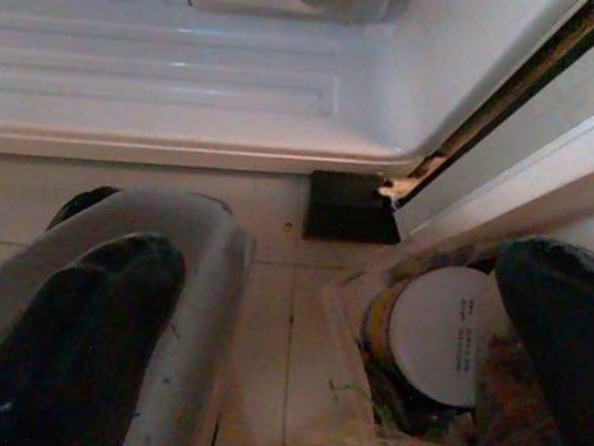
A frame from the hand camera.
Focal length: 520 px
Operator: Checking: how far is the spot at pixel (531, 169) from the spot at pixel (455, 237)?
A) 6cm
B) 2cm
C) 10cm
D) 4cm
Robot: C
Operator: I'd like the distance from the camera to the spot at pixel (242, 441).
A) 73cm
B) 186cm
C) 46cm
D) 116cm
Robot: C
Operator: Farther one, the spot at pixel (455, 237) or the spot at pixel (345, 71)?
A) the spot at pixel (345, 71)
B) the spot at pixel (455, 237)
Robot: A
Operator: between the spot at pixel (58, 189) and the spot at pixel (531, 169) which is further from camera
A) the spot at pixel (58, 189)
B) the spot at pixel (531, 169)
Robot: A
